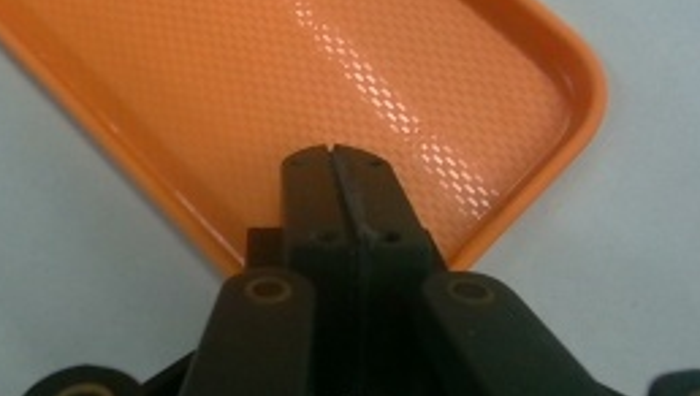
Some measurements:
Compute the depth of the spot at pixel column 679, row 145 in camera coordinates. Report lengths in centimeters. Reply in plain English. Roughly 11.8 cm.
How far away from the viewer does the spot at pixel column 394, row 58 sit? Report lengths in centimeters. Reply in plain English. Its depth is about 11.8 cm.
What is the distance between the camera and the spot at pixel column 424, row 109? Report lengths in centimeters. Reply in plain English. Roughly 11.7 cm from the viewpoint.
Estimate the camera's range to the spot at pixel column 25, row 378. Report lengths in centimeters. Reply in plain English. Approximately 11.1 cm.
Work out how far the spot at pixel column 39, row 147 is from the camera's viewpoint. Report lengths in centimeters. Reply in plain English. The camera is 11.5 cm from the spot at pixel column 39, row 147.
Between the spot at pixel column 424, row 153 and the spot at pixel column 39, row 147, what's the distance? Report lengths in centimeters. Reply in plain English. About 7.9 cm, straight-line.
